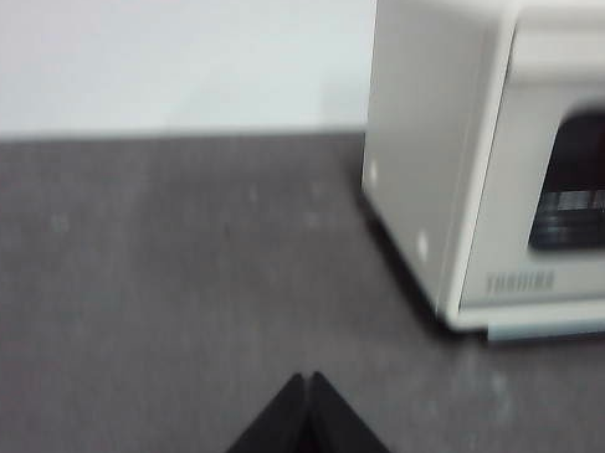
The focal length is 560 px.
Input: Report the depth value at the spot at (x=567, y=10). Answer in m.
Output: 0.248m
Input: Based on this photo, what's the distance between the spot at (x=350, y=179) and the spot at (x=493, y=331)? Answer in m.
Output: 0.293m
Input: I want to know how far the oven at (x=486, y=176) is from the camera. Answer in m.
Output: 0.283m
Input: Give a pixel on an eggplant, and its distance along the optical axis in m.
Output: I'd need a view that shows the eggplant, and this one doesn't.
